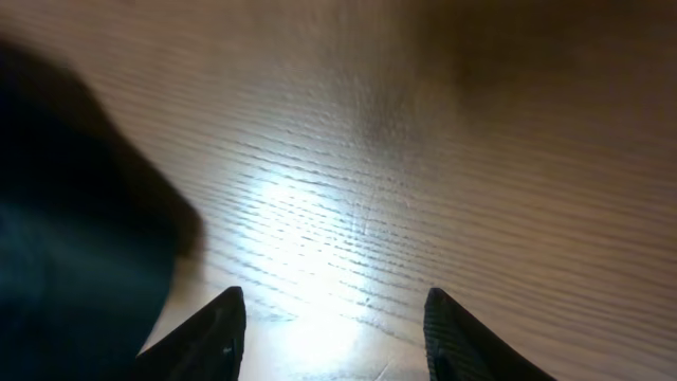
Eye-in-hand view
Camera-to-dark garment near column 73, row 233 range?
17.0 cm
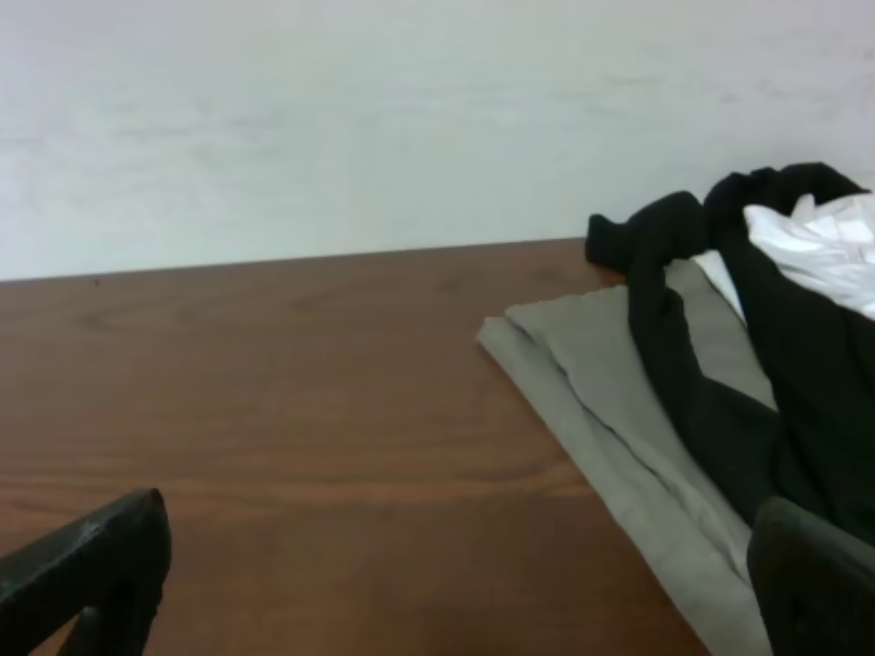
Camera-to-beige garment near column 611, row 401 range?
36.1 cm
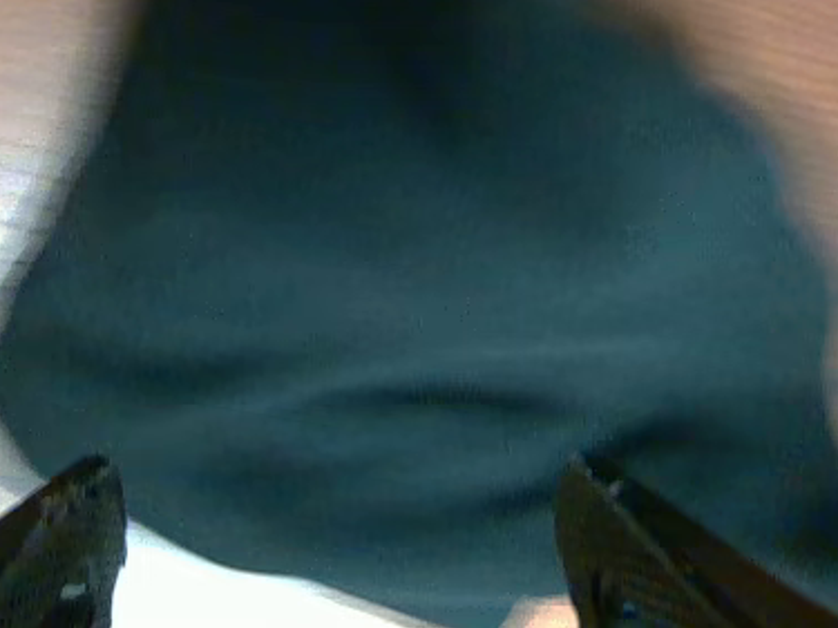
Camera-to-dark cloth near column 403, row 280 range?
21.0 cm
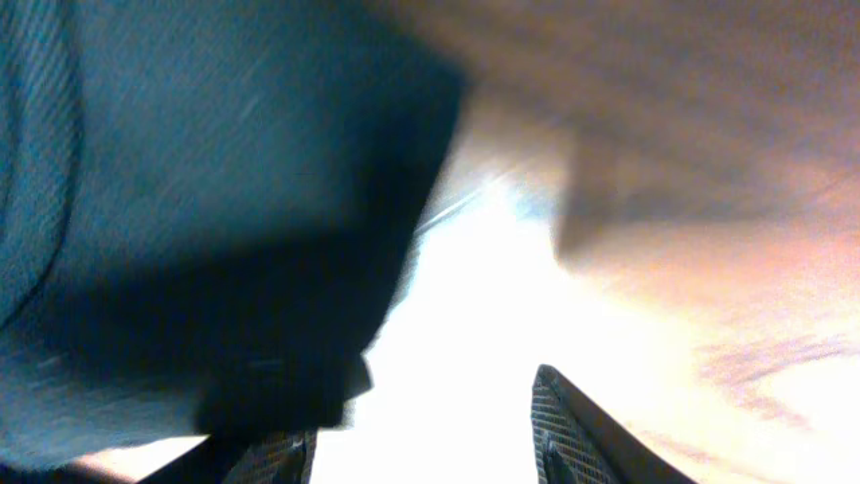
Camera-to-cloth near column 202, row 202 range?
12.0 cm
